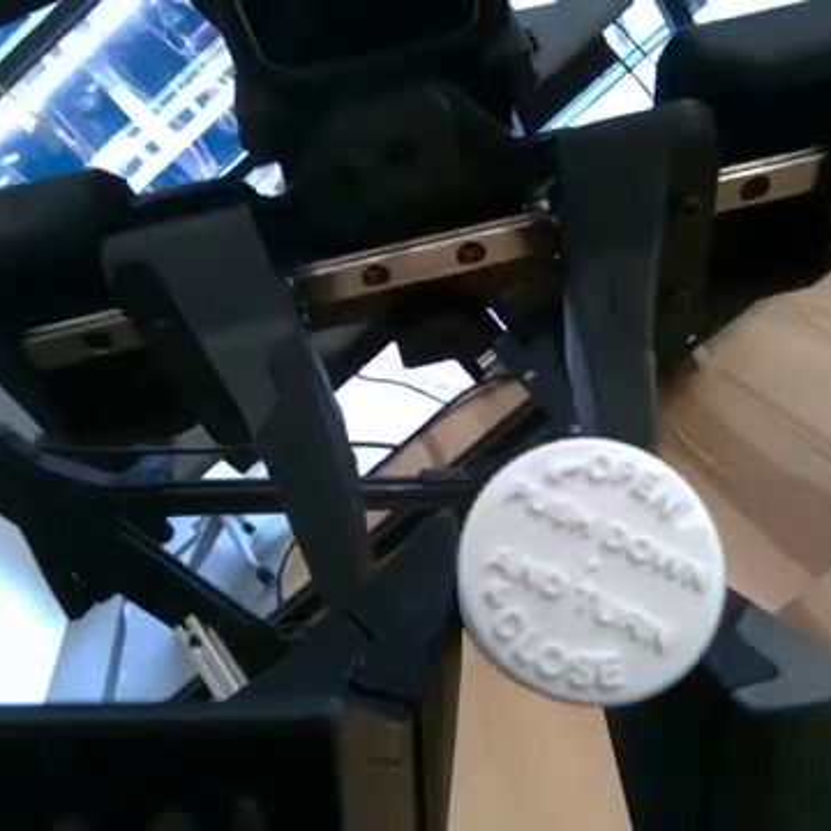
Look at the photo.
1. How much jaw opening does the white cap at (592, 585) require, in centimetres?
around 2.3 centimetres
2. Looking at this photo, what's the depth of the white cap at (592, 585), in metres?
around 0.066 metres
